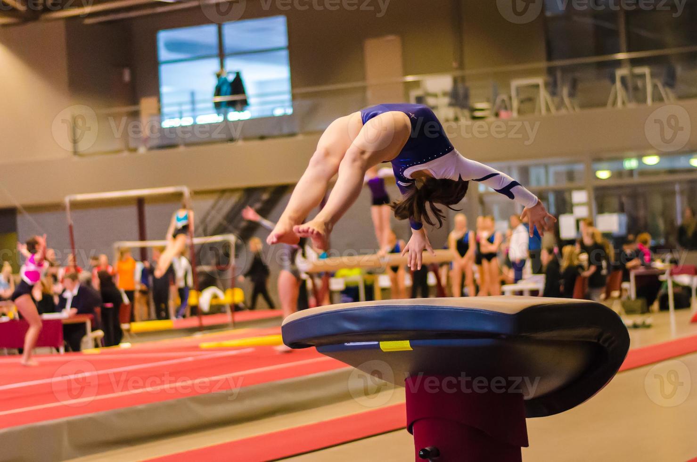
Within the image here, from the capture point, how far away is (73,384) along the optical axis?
13.4ft

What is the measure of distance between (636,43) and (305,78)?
6.69 meters

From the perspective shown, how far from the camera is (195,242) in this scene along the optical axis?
10.9 meters

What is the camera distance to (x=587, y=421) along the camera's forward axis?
3.47 meters

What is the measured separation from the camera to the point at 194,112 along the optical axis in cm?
1252

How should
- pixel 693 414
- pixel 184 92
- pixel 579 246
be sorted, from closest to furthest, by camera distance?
pixel 693 414, pixel 579 246, pixel 184 92

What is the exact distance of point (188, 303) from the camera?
11.6m

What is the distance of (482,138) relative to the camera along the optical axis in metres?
11.8

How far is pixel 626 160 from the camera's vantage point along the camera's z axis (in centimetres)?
1203

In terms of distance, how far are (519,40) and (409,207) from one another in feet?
39.6

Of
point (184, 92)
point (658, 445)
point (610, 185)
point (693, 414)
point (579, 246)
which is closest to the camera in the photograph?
point (658, 445)

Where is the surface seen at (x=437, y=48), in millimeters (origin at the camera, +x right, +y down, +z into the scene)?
(1787, -3683, 14062)

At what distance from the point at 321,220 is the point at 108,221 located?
13142 mm

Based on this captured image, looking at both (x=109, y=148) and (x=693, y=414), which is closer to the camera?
(x=693, y=414)

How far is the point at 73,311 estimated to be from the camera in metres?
7.36

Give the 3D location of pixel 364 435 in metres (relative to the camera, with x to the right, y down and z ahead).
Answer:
(0.08, 0.99, 3.37)

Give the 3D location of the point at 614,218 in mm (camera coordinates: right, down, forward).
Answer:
(4633, -209, 12133)

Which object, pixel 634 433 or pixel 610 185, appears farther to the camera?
pixel 610 185

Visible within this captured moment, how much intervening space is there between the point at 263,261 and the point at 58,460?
10.0 meters

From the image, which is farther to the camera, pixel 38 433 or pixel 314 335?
pixel 38 433

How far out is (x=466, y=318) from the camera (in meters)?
1.73

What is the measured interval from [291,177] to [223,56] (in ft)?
13.4

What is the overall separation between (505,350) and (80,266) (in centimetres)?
1349
